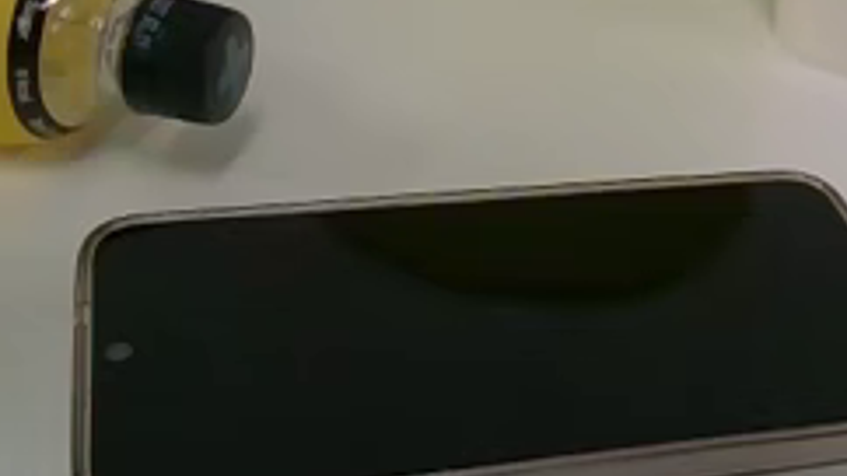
Query: Does the dark cap located at (173, 57) come before or after the image centre in a left-to-right scan?
Result: before
Query: Relative to the dark cap located at (173, 57), is steering to the left a move away from or toward it?
Result: toward
Query: If detections are sorted by top-left-origin y in descending order, which comes first, the dark cap located at (173, 57) or the black smartphone?
Result: the black smartphone
Query: If the wrist turned the camera away from the black smartphone, would it be turning left or right?
Result: right
